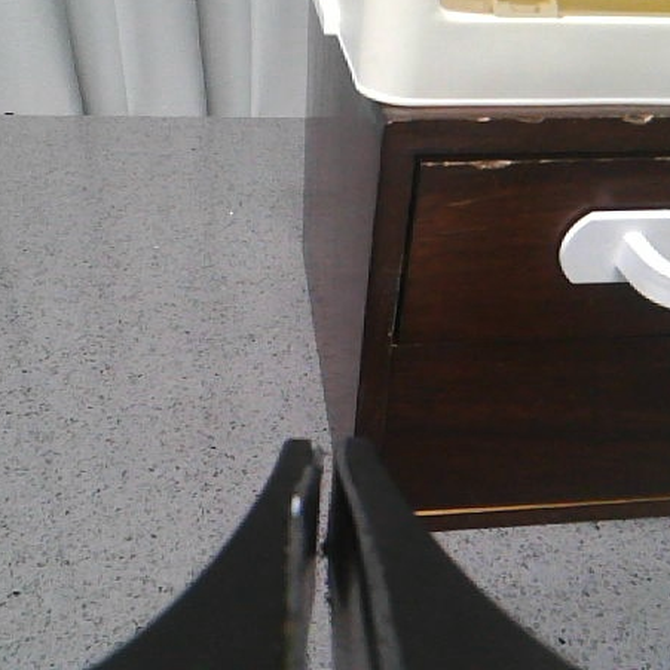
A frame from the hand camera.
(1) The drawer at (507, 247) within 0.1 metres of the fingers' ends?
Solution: no
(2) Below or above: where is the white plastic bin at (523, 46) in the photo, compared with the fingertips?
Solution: above
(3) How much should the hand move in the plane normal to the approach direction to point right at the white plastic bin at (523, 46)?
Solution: right by 0.064 metres and up by 0.060 metres
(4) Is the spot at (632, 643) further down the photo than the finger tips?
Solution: yes
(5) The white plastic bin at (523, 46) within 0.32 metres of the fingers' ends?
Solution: yes
